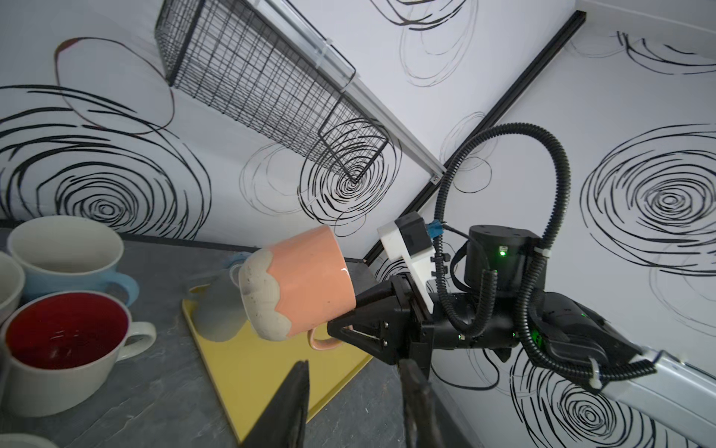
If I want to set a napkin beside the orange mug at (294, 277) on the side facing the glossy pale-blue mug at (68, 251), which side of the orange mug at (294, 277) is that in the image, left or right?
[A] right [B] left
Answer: B
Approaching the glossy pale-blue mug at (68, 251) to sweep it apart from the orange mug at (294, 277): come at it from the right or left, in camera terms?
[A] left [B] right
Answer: B
